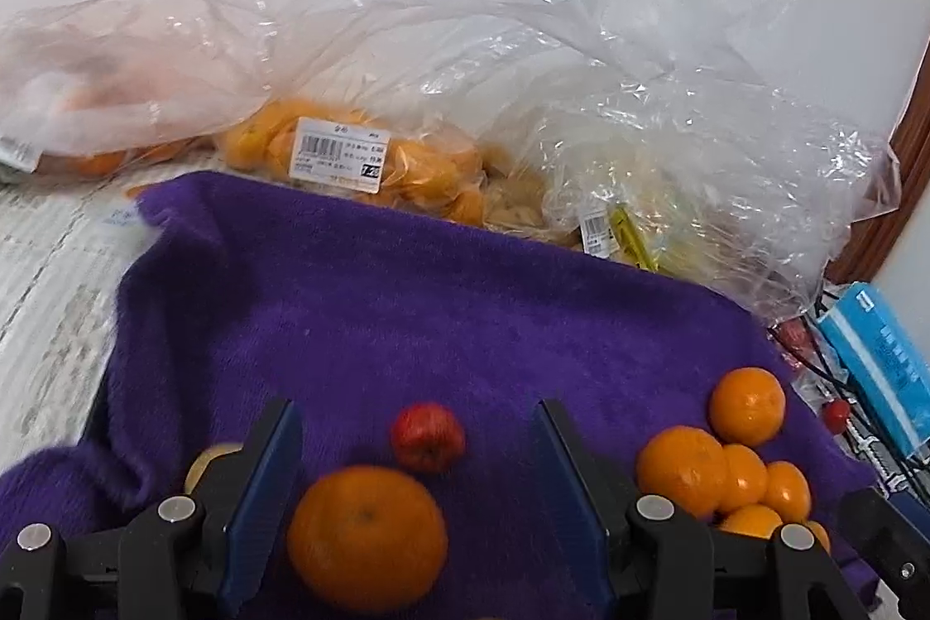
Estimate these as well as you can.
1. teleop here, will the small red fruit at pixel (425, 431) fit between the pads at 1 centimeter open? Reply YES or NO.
NO
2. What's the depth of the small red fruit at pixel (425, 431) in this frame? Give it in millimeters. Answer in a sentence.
From the lens, the small red fruit at pixel (425, 431) is about 162 millimeters away.
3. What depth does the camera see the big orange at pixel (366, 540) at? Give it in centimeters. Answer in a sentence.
The big orange at pixel (366, 540) has a depth from the camera of 11.5 centimeters.
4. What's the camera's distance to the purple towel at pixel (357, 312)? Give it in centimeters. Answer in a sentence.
Relative to the camera, the purple towel at pixel (357, 312) sits at a depth of 22.4 centimeters.
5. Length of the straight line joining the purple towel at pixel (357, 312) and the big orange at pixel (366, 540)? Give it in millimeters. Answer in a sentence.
The distance from the purple towel at pixel (357, 312) to the big orange at pixel (366, 540) is 121 millimeters.
